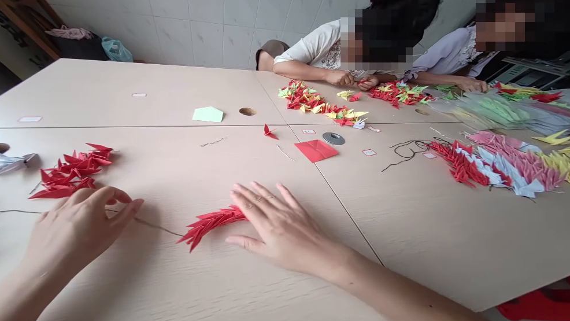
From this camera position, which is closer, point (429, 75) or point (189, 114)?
point (189, 114)

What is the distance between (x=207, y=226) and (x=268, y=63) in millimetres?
976

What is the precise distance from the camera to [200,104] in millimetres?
490

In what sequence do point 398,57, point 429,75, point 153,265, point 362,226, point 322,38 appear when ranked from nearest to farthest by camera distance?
point 153,265
point 362,226
point 398,57
point 322,38
point 429,75

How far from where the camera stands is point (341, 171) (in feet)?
1.460

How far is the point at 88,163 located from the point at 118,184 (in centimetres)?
7.4

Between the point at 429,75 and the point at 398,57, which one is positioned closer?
the point at 398,57

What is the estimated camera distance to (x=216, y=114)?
1.549 feet

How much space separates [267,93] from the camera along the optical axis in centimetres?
65.6

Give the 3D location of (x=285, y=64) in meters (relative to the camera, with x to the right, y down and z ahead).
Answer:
(0.002, -0.567, 0.796)

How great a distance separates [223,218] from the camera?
264 millimetres

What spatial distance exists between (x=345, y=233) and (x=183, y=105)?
54.3cm

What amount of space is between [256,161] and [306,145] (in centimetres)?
15.3

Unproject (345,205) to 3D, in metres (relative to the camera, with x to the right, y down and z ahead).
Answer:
(0.109, 0.111, 0.379)

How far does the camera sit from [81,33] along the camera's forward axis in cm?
83.2

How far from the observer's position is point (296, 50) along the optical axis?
2.459 ft

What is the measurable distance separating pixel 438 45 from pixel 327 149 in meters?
1.157

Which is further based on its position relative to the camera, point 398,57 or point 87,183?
point 398,57

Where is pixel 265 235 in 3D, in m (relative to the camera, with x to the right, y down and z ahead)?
(-0.026, 0.118, 0.224)

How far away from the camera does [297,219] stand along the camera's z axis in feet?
0.803

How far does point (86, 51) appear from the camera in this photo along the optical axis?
0.934 meters

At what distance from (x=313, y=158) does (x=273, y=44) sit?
0.811 metres

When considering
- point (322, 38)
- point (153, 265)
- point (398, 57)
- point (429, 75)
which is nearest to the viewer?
point (153, 265)
